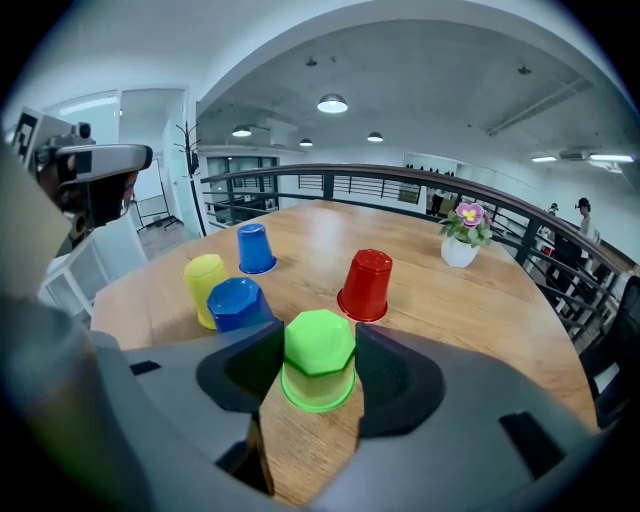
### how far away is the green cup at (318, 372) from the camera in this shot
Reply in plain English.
The estimated depth of the green cup at (318, 372) from the camera is 73 mm.

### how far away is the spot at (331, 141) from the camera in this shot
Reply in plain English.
The estimated depth of the spot at (331, 141) from the camera is 5086 mm.

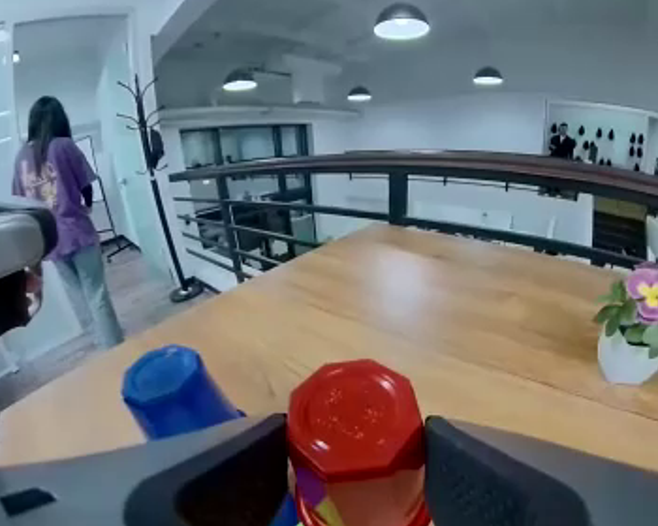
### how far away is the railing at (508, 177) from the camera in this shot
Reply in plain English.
The estimated depth of the railing at (508, 177) from the camera is 701 mm.

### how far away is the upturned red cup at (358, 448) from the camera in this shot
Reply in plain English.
The estimated depth of the upturned red cup at (358, 448) from the camera is 79 mm.

